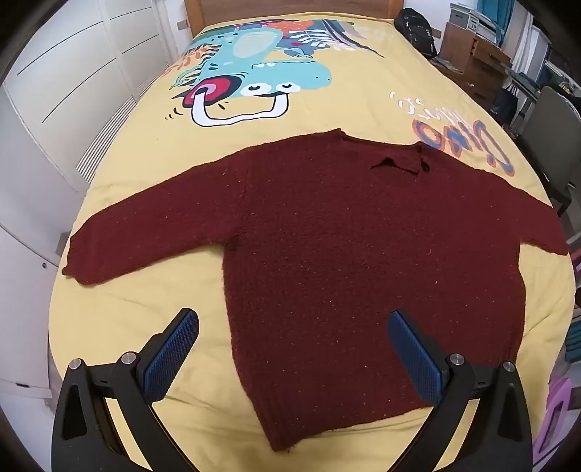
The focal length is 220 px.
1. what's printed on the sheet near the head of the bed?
there's a colourful cartoon design with a light blue creature on it.
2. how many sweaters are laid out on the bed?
there is one sweater on the bed.
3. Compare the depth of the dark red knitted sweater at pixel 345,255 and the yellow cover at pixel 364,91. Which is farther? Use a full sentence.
From the camera's viewpoint, the farther of the dark red knitted sweater at pixel 345,255 and the yellow cover at pixel 364,91 is the yellow cover.
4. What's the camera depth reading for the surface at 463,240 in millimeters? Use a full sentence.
Measured from the camera, the surface at 463,240 is 298 millimeters away.
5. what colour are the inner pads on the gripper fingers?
the pads are dark blue.
